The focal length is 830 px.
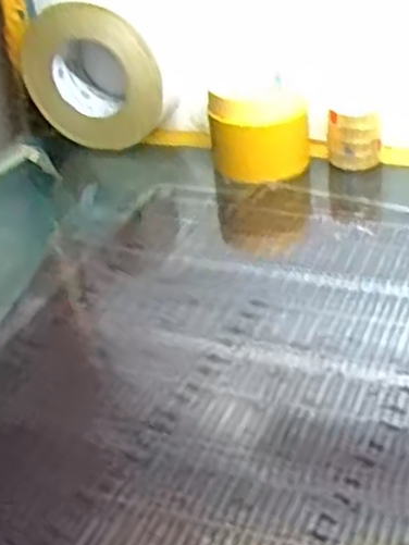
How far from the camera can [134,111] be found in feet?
2.510

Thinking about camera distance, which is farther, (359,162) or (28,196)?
(28,196)

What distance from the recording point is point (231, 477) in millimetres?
429

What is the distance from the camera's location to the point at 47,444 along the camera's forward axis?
45.9cm

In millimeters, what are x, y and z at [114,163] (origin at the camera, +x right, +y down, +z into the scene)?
(-93, -113, 869)

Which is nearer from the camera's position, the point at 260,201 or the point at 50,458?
the point at 50,458

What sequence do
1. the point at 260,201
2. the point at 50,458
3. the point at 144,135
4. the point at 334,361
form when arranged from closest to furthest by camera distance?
the point at 50,458 → the point at 334,361 → the point at 260,201 → the point at 144,135

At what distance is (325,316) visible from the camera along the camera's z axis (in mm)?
538

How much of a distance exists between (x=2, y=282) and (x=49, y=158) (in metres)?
0.131

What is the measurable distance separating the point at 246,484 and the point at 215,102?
0.393m

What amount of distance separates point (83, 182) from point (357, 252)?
0.962ft

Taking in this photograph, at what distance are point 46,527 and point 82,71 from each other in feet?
1.704

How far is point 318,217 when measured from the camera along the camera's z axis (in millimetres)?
780

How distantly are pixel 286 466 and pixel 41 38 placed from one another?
0.509 metres

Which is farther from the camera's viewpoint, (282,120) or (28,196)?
(28,196)

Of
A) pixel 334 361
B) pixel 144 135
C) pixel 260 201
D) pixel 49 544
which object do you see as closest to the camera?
pixel 49 544

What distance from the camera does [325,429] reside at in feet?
1.490

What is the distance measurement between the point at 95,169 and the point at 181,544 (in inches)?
20.78

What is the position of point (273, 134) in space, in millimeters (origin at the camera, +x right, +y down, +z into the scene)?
(62, -123, 733)

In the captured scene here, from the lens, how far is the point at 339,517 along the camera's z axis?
1.313 feet

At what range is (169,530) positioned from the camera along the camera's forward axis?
1.332 ft

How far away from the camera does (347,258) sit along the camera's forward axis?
0.773m

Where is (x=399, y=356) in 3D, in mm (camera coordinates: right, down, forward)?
(119, 51, 501)
